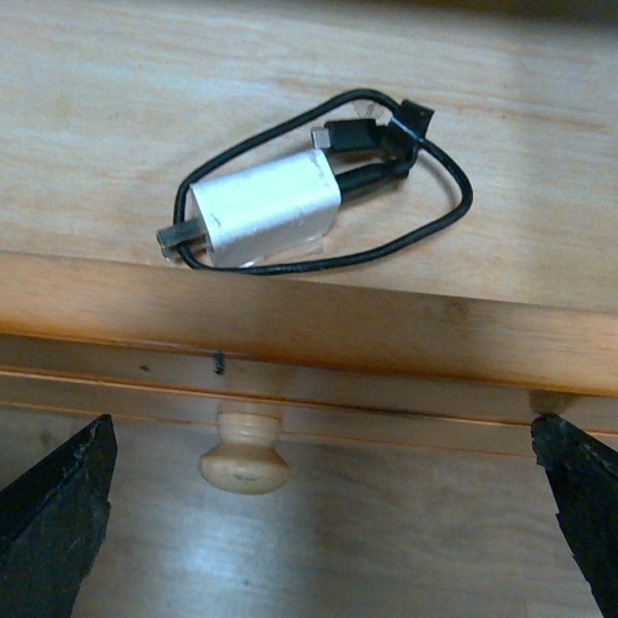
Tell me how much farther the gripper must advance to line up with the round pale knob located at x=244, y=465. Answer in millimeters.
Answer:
14 mm
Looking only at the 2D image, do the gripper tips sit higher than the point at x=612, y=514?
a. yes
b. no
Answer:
a
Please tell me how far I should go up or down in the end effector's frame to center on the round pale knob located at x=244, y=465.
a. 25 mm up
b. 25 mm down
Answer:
b
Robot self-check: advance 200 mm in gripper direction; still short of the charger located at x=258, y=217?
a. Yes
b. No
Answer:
b
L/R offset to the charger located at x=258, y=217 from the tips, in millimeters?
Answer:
15 mm left
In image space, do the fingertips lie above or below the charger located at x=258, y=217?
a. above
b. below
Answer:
b
